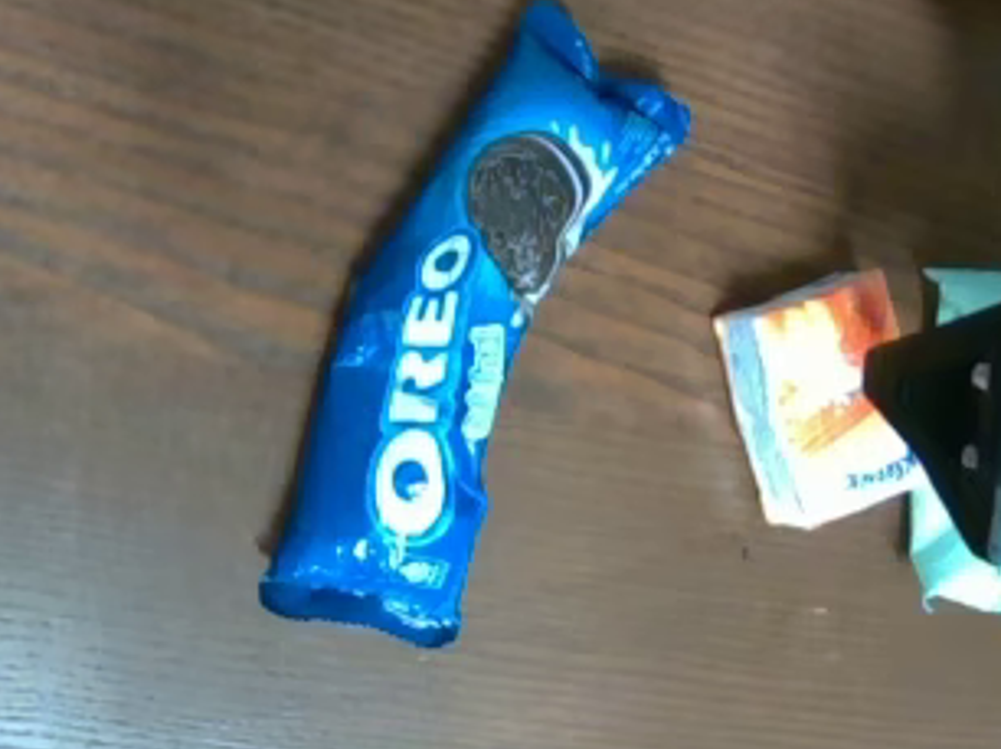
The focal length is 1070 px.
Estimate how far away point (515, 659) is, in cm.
34.6
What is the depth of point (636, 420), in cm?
35.1
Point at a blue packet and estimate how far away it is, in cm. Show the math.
Pixel: (574, 129)
Endpoints: (331, 620), (591, 56)
Apparent size = √((591 - 331)² + (620 - 56)²) = 621 px
True size ≈ 18.5 cm
Distance from the camera = focal length × true size / apparent size = 1070 × 18.5 / 621 = 31.9 cm
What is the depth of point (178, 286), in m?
0.307
